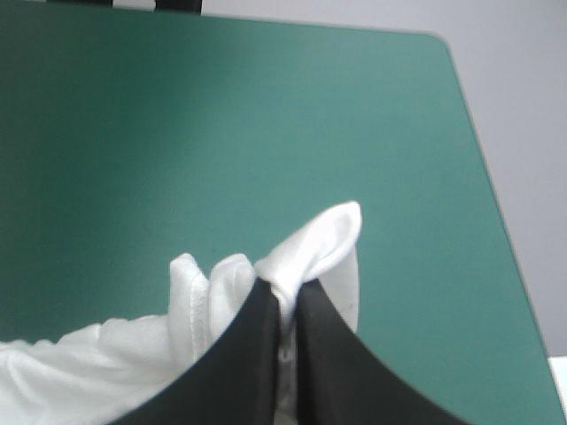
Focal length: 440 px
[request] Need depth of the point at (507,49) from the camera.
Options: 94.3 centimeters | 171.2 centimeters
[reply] 94.3 centimeters
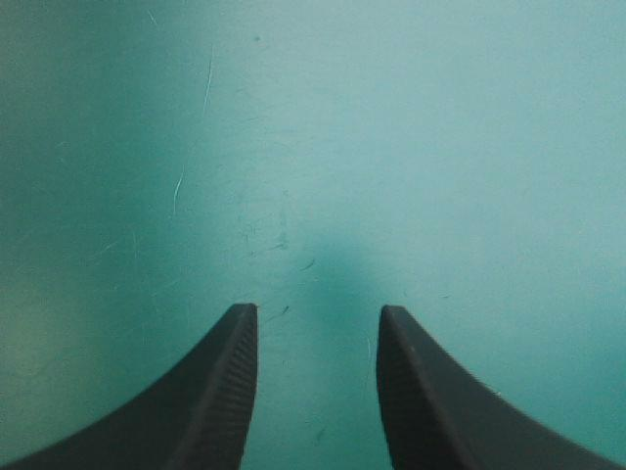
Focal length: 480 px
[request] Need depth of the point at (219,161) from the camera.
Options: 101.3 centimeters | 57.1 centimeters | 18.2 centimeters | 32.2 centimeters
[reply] 32.2 centimeters
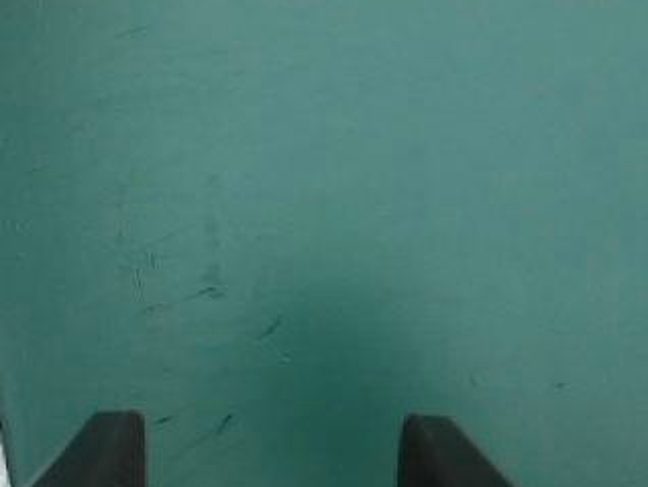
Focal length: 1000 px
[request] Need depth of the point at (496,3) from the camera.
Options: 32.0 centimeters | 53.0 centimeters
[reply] 32.0 centimeters
